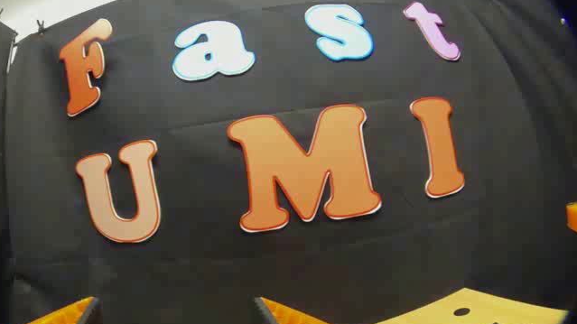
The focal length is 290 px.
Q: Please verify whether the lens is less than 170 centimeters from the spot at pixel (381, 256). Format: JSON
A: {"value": true}
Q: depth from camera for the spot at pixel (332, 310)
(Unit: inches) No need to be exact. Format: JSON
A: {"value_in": 28}
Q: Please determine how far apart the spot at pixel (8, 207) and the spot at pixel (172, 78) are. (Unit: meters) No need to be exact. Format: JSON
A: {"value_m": 0.75}
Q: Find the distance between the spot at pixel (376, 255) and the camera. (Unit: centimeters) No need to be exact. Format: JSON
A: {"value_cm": 75}
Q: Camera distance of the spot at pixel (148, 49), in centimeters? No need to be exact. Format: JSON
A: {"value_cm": 76}
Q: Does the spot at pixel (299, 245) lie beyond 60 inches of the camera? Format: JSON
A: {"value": false}
